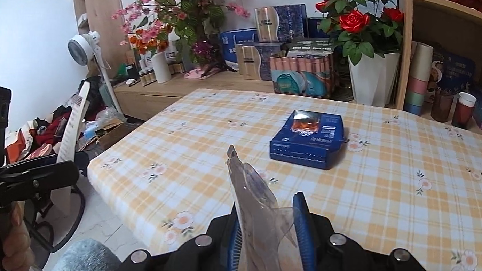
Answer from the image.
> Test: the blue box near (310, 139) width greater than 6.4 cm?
Yep
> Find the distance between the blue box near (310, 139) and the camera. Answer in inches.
About 17.8 in
